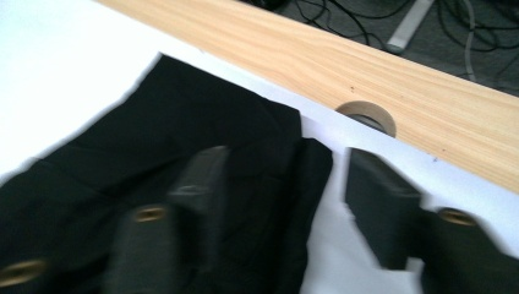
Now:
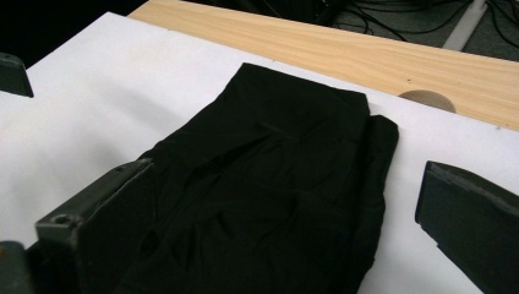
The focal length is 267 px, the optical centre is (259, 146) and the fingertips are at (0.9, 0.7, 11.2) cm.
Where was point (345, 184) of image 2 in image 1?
[261, 237]
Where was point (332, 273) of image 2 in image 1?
out of view
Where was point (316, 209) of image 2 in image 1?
[221, 274]
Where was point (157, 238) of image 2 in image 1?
out of view
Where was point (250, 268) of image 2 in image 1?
out of view
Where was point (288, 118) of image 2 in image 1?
[206, 135]
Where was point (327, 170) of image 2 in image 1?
[242, 216]
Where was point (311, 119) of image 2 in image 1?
[233, 140]
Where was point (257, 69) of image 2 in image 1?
[179, 65]
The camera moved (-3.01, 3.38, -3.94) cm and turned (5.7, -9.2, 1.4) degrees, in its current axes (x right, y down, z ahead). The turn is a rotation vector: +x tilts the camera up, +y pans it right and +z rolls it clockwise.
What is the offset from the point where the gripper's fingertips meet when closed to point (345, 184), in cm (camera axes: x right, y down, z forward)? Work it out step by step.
Match in image 1: (261, 237)
Lens distortion: small
Corrected for the turn = (261, 237) rotated by (-5.7, 9.2, -1.4) degrees = (308, 269)
Shift in y = 269 - 184 = 85 px
Pixels from centre = 269 - 146 = 123 px
Depth = (focal length × move down - pixels from centre × move ahead) / shift = (267 × 3.38 - 123 × (-3.94)) / 85 = (902.46 - (-484.62)) / 85 = 1387.08 / 85 = 16.3 cm
Right of the camera = (x - centre x) × depth / focal length = (345 - 259) × 16.3 / 267 = 5.3 cm
Down from the camera = (y - centre y) × depth / focal length = (184 - 146) × 16.3 / 267 = 2.3 cm
Offset = (right, down, depth) - fingertips = (5.3, 2.3, 16.3) - (0.9, 0.7, 11.2) = (4.4, 1.6, 5.1) cm
Would the fingertips close on that exact spot? no
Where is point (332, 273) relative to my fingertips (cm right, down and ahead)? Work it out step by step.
Match in image 1: out of view, so can't triangulate
Depth ≈ 14.1 cm
Right of the camera = (x - centre x) × depth / focal length = (332 - 259) × 14.1 / 267 = 3.9 cm
Down from the camera = (y - centre y) × depth / focal length = (273 - 146) × 14.1 / 267 = 6.7 cm
Offset = (right, down, depth) - fingertips = (3.9, 6.7, 14.1) - (0.9, 0.7, 11.2) = (3.0, 6.0, 2.9) cm
Would the fingertips close on that exact spot? no
